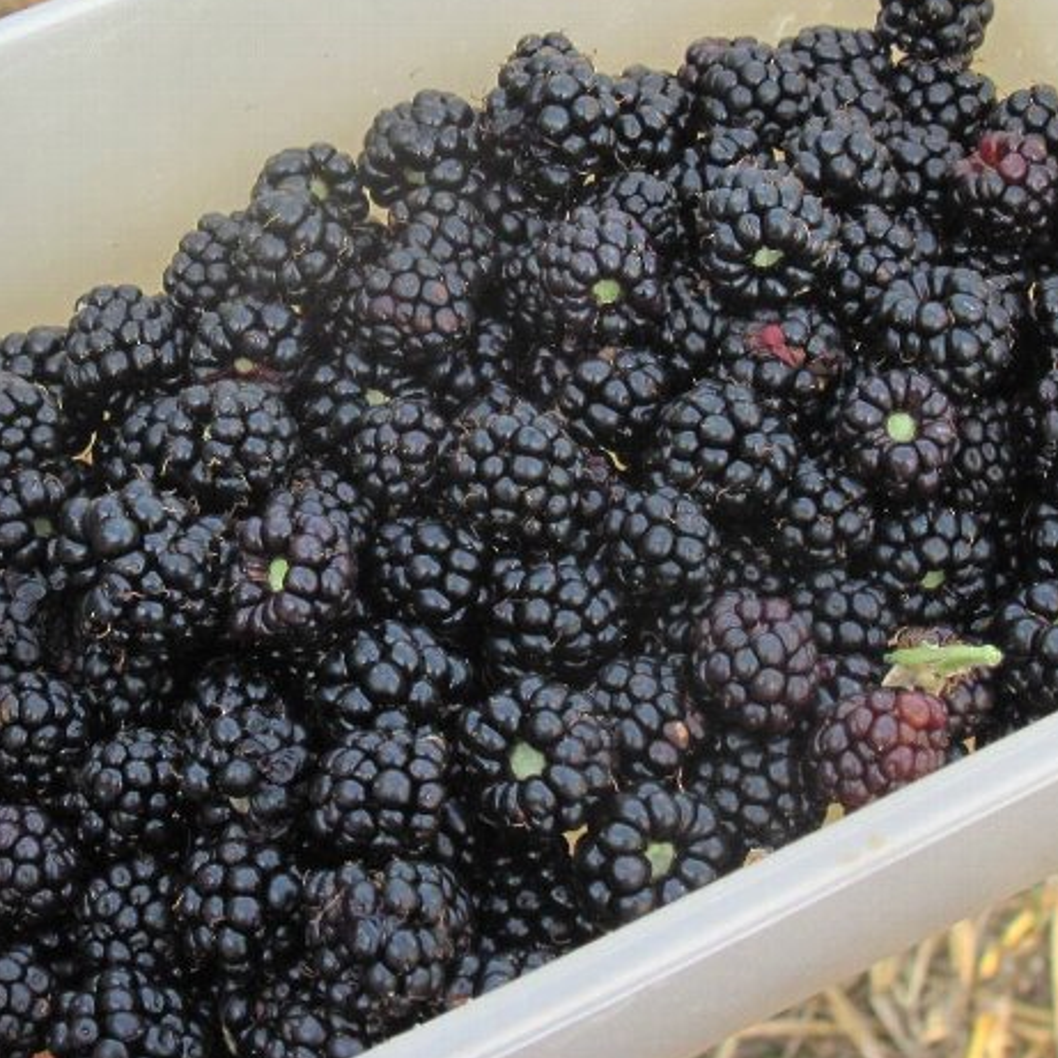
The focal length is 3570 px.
**Check which of the ripe black blackberry at pixel [650, 850] and the point at [981, 969] is farther from the camera.**
the point at [981, 969]

**How far into the scene is the blackberry at pixel [203, 441], counting from the camera (centimeters)? Round it.**
40 cm

**Distance of the blackberry at pixel [203, 441] relative to the ripe black blackberry at pixel [650, 850] (centimeters)? Round it.**
7 cm

**Is the point at [60, 678] out past 80 cm from the camera?**
no

**Find the distance between the point at [120, 69] and the camera. Measure in centimeters. Round it.**
43 cm

